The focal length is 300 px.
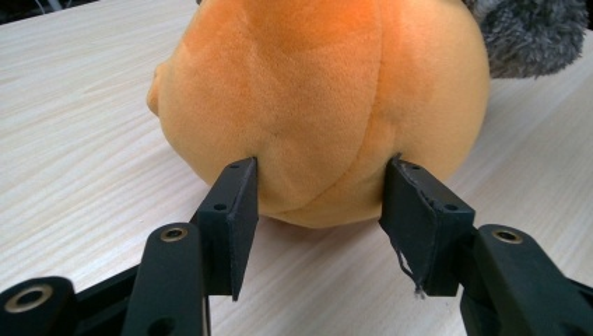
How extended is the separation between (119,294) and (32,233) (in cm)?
14.0

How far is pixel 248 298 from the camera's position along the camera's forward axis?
14.0 cm

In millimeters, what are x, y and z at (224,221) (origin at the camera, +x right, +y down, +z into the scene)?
(-17, 13, 71)

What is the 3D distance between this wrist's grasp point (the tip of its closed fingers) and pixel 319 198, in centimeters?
1.0

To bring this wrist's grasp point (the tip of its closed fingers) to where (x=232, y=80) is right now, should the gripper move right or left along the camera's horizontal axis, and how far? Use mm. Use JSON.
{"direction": "left", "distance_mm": 34}

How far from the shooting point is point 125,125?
212 millimetres

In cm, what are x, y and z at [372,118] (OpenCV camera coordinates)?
(2.7, -1.8, 10.8)

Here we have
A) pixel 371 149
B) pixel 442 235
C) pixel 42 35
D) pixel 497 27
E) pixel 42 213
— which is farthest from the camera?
pixel 42 35

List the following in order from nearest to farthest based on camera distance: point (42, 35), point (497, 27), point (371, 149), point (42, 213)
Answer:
point (371, 149)
point (497, 27)
point (42, 213)
point (42, 35)

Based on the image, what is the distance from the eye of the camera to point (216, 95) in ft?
0.388

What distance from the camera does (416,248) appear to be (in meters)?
0.081

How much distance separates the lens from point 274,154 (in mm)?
101

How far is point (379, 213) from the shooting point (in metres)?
0.122

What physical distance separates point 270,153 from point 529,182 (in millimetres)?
172

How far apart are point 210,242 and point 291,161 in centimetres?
4.2

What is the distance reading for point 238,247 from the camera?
7.7 centimetres

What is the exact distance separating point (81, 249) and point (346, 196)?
140 mm

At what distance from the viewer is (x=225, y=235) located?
0.236 feet

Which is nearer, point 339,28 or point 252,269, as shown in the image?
point 339,28

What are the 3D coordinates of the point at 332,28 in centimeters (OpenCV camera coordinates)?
(1.2, -4.6, 10.0)

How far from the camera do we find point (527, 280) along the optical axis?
53 millimetres

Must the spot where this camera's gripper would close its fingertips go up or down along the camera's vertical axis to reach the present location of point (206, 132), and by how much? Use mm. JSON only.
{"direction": "up", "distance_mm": 20}

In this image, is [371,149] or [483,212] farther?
[483,212]

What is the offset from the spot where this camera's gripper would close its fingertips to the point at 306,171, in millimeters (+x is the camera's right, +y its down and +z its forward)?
(-6, -6, 4)

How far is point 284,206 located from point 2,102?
0.253 metres

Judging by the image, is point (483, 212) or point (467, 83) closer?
point (467, 83)

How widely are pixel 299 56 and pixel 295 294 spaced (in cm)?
10.4
